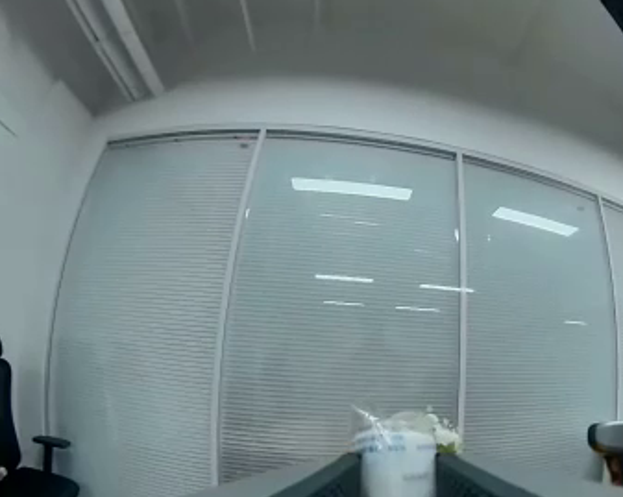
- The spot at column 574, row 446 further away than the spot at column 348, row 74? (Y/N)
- N
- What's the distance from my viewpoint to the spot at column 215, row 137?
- around 1.69 m
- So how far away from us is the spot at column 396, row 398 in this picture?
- around 1.05 m
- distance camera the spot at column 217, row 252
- around 1.40 m
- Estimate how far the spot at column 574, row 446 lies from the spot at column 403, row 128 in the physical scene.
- around 2.08 m
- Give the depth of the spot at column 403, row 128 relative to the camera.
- around 1.59 m
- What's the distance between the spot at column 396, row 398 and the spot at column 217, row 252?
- around 1.09 m
